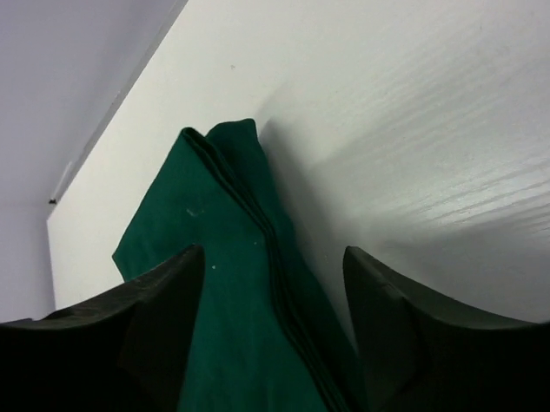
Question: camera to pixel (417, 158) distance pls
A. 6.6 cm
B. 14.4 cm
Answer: B

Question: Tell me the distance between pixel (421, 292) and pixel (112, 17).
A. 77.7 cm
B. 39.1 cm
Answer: B

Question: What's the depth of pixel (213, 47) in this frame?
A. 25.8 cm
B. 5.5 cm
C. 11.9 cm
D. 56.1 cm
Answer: A

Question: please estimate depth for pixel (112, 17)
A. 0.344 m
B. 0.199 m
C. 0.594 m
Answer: A

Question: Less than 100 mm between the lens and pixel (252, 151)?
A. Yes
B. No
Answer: B

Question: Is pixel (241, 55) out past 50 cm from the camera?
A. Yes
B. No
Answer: B

